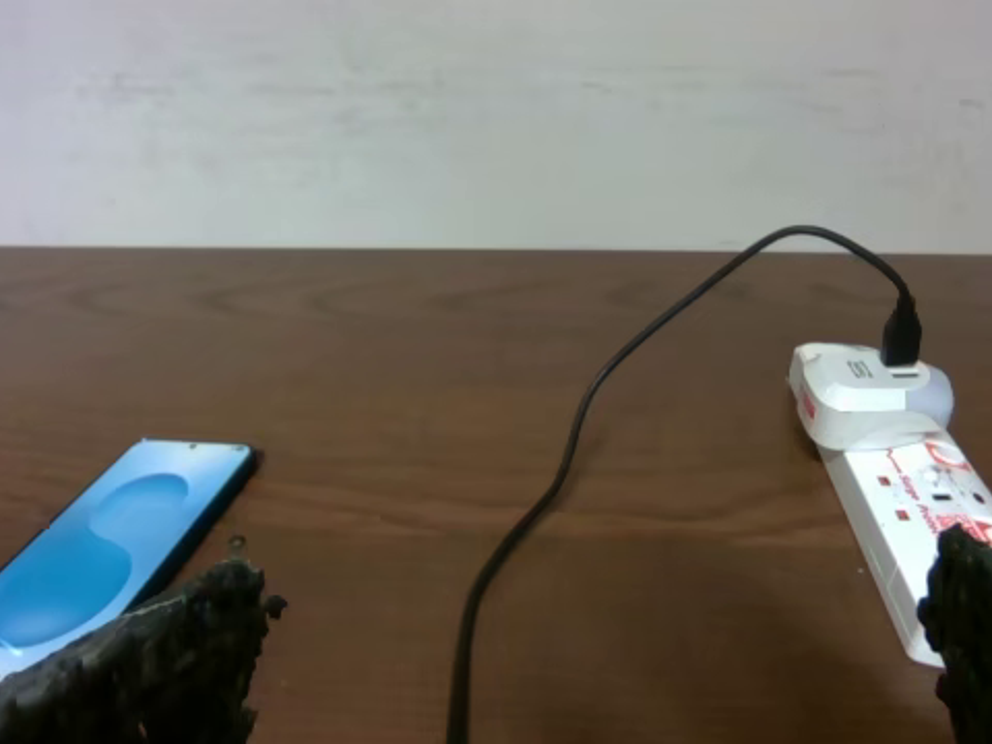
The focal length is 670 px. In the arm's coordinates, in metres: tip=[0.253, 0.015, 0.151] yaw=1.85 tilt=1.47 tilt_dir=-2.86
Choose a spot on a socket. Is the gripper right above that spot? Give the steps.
Socket: at (910, 466)
Where the gripper would land: below the image
Gap right in the image ≈ 0.158 m
Gap up in the image ≈ 0.188 m
Image right, in the arm's axes = (cos(yaw), sin(yaw)) = (cos(1.85), sin(1.85)) = (-0.276, 0.961)
Image up, in the arm's axes = (-sin(yaw), cos(yaw)) = (-0.961, -0.276)
Move = gap right × image right + gap up × image up = 0.158 × (-0.276, 0.961) + 0.188 × (-0.961, -0.276) = (-0.224, 0.100) m
Goal = tip + move = (0.253, 0.015) + (-0.224, 0.100) = (0.029, 0.115) m
Distance to move = √((-0.224)² + 0.100²) = 0.245 m
Lined up (within 0.02 m)? 0.245 ≥ 0.02, so no
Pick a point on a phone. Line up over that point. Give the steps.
Phone: at (94, 548)
Where the gripper would land: below the image
Gap right in the image ≈ -0.220 m
Gap up in the image ≈ 0.151 m
Image right, in the arm's axes = (cos(yaw), sin(yaw)) = (cos(1.85), sin(1.85)) = (-0.276, 0.961)
Image up, in the arm's axes = (-sin(yaw), cos(yaw)) = (-0.961, -0.276)
Move = gap right × image right + gap up × image up = -0.220 × (-0.276, 0.961) + 0.151 × (-0.961, -0.276) = (-0.084, -0.253) m
Goal = tip + move = (0.253, 0.015) + (-0.084, -0.253) = (0.169, -0.238) m
Distance to move = √((-0.084)² + (-0.253)²) = 0.267 m
Lined up already (within 0.02 m)? 0.267 ≥ 0.02, so no
